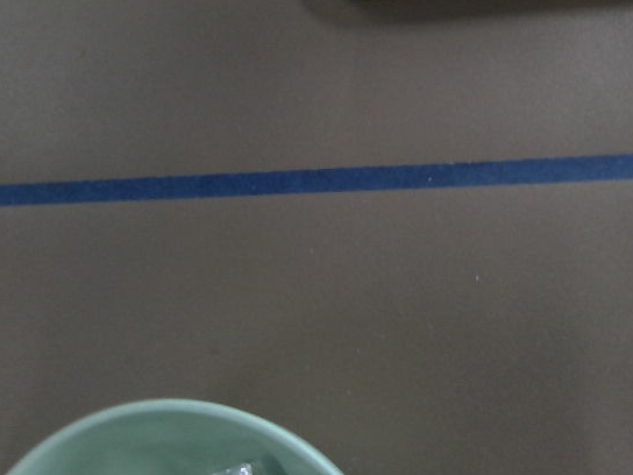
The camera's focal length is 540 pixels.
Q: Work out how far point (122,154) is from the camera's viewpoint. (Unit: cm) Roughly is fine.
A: 22 cm.
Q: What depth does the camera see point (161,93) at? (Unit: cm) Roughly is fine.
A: 23 cm.
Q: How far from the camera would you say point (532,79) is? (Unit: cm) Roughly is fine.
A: 20 cm.
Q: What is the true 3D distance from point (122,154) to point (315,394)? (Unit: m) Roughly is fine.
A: 0.12 m.
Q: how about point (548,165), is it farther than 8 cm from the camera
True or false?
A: True.
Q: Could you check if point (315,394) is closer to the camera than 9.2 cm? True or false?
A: False.
